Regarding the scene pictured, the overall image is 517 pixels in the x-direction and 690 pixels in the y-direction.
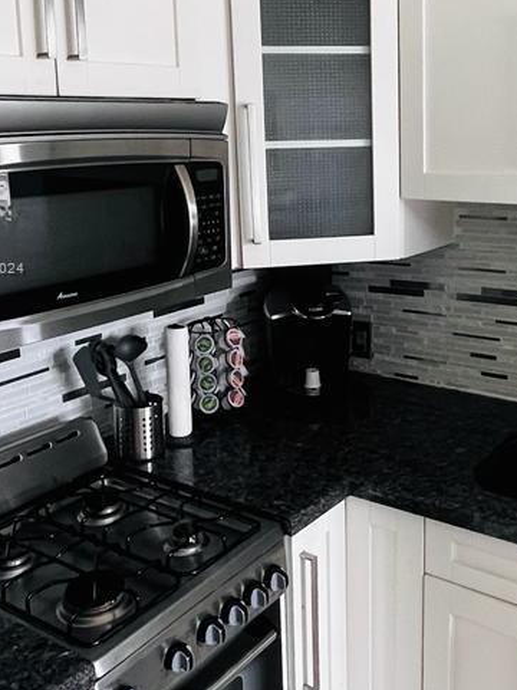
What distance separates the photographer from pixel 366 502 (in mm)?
1778

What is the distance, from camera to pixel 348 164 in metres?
1.86

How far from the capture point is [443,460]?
1.82 meters

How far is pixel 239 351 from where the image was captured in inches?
83.8

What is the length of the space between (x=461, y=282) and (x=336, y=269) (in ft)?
1.38

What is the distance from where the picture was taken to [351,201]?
1885mm

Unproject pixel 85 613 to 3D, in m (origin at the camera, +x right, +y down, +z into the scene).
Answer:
(-0.26, 0.41, 1.35)

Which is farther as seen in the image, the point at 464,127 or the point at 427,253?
the point at 427,253

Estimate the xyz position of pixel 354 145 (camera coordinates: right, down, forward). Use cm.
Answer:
(23, -47, 185)

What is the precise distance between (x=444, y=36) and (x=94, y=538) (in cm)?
128

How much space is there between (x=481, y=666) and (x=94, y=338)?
3.61 feet

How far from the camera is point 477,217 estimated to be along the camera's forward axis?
6.86ft

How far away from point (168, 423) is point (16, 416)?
0.37 meters

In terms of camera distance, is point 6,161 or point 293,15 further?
point 293,15

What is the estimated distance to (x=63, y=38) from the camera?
1398 millimetres

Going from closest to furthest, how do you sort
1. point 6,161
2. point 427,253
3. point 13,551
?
point 6,161 → point 13,551 → point 427,253

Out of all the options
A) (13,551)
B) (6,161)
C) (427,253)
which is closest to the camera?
(6,161)

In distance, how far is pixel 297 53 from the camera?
1.77 m

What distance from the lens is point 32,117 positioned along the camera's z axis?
1331 millimetres

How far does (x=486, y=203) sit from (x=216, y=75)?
0.71m

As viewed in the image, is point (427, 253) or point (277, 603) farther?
point (427, 253)

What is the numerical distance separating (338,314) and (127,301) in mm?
838

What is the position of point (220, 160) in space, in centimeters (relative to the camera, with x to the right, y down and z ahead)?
(-8, -39, 167)
